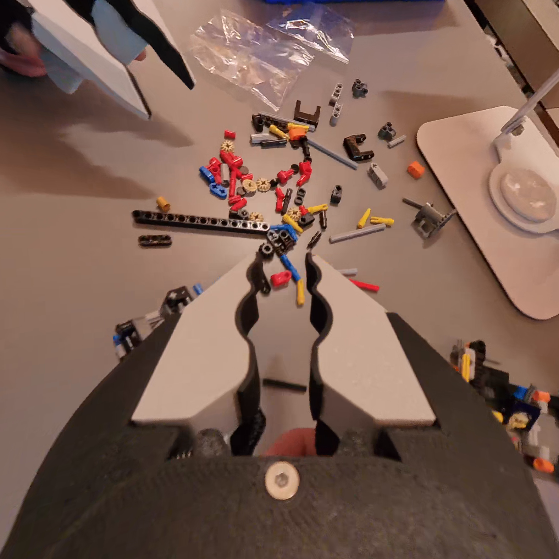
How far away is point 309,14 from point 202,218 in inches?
10.71

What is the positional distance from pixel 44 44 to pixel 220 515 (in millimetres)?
244

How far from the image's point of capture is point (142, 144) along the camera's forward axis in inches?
9.63

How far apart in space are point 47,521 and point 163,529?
2.1 cm

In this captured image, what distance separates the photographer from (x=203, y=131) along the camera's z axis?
10.21 inches

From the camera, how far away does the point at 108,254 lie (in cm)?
21.2

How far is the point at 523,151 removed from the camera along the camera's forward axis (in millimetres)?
313

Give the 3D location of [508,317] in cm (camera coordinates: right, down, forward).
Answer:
(20.4, 3.3, 25.1)

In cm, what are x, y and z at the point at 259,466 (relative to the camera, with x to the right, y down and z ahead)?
(-0.4, 3.3, 5.1)

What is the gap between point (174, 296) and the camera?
0.582 feet

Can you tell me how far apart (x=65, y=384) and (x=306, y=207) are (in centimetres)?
21.6

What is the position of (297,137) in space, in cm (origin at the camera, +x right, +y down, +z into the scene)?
(1.7, -13.4, 26.8)

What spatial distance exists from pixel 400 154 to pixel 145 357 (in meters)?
0.305

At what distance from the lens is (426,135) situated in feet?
0.985

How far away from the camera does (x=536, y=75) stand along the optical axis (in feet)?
1.225

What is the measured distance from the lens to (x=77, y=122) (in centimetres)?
24.1

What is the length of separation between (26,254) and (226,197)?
147 millimetres

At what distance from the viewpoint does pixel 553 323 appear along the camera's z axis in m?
0.256
